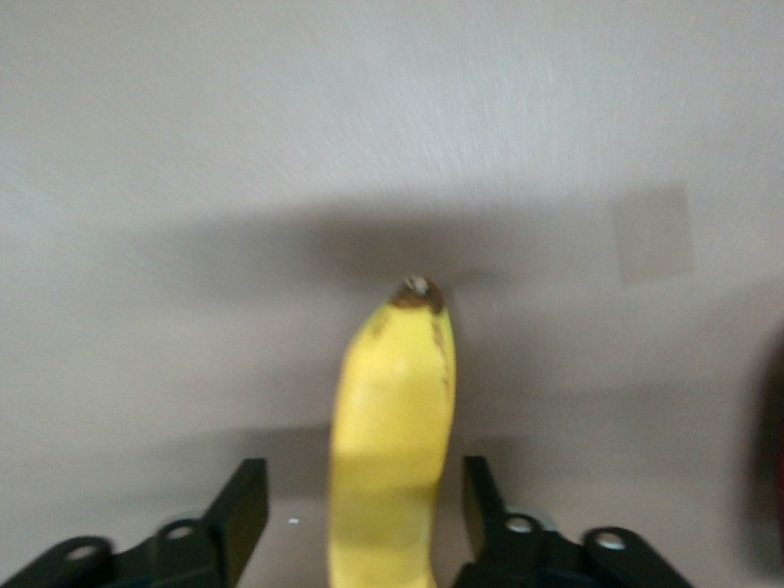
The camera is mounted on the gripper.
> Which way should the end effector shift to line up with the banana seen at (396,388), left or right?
right
